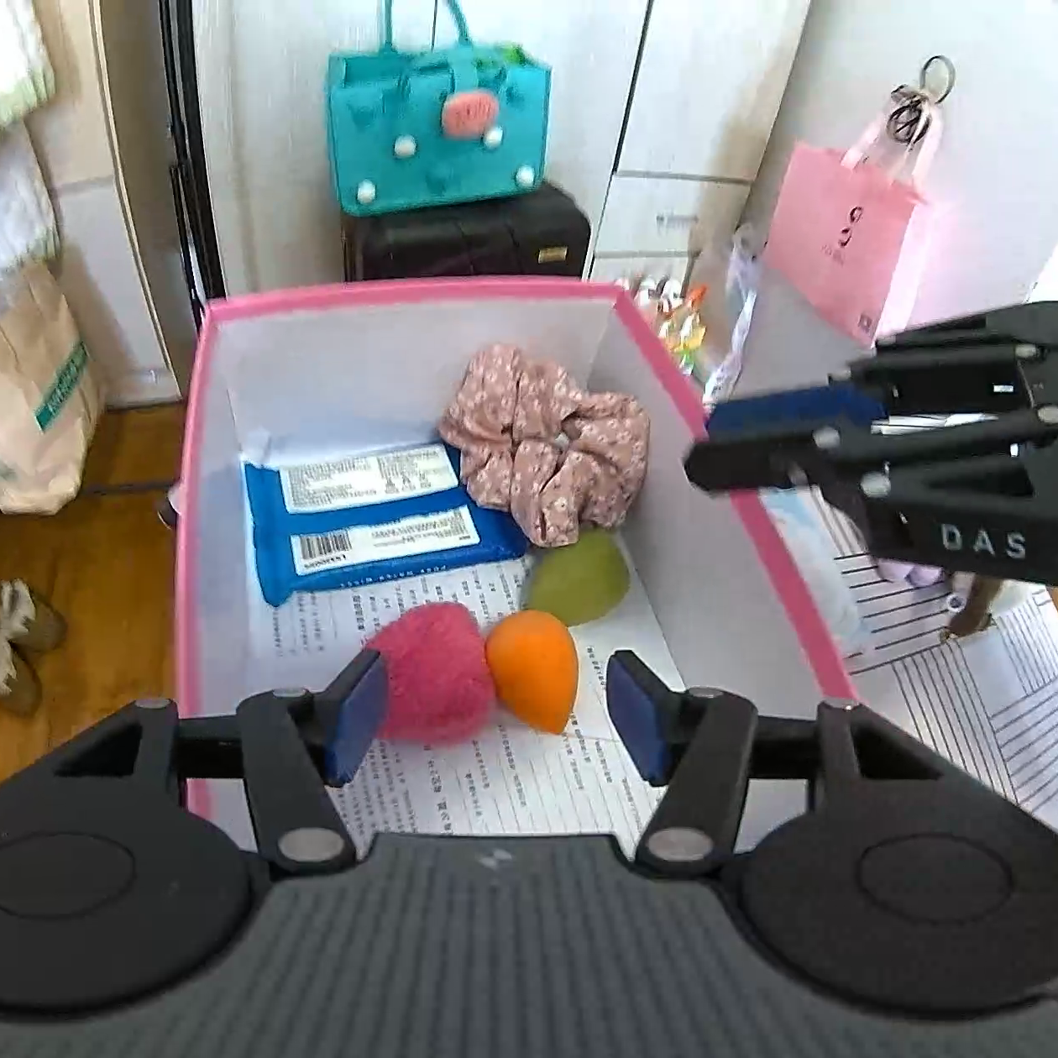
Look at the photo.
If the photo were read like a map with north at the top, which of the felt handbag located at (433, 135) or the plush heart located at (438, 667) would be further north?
the felt handbag
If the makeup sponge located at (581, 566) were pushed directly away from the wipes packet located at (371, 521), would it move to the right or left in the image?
right
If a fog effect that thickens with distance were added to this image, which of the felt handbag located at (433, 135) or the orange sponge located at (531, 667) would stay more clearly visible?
the orange sponge
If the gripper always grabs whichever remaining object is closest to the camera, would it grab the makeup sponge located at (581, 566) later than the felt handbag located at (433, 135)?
no
